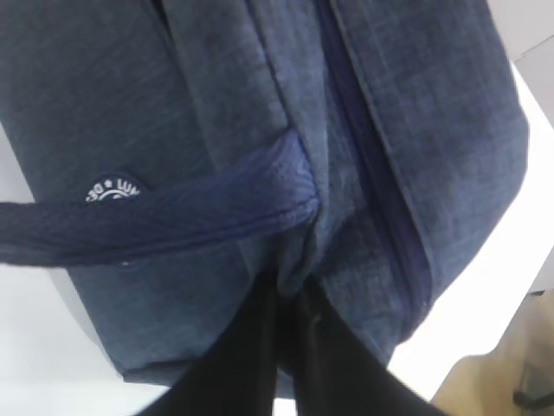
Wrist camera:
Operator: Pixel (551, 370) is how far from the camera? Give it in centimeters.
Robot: about 192.4 centimeters
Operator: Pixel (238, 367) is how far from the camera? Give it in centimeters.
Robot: about 7.4 centimeters
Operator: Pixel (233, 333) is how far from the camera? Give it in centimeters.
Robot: about 8.6 centimeters
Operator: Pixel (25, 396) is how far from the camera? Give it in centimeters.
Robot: about 17.3 centimeters
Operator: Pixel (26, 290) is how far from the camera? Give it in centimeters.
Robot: about 18.5 centimeters
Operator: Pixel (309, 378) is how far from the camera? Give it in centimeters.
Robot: about 7.4 centimeters
